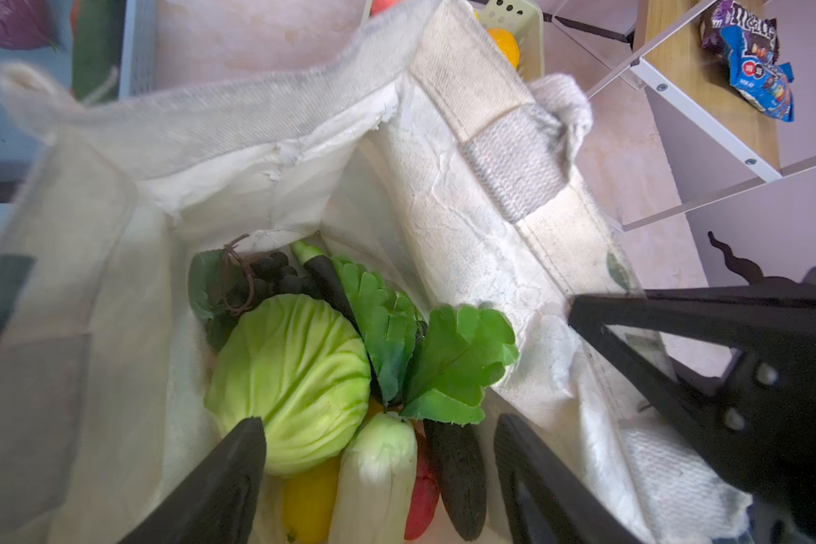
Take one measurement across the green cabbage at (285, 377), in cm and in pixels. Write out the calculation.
Actual size ≈ 9.3 cm
Opposite edges: (230, 334), (355, 433)
Apparent size = √((355 - 230)² + (433 - 334)²) = 159 px
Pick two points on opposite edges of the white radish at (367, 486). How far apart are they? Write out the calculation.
Actual size ≈ 4.6 cm
Opposite edges: (338, 481), (411, 494)
Apparent size = √((411 - 338)² + (494 - 481)²) = 74 px
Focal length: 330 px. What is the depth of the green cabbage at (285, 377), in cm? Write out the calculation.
Depth = focal length · actual size / apparent size = 330 · 9.3 / 159 = 19.3 cm
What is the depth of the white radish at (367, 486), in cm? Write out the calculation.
Depth = focal length · actual size / apparent size = 330 · 4.6 / 74 = 20.5 cm
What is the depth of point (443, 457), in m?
0.246
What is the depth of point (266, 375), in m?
0.179
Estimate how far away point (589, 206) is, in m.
0.136
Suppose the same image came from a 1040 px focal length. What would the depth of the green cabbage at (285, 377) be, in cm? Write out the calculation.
Depth = focal length · actual size / apparent size = 1040 · 9.3 / 159 = 60.8 cm
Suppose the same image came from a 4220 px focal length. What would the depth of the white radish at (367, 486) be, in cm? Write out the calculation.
Depth = focal length · actual size / apparent size = 4220 · 4.6 / 74 = 262.3 cm
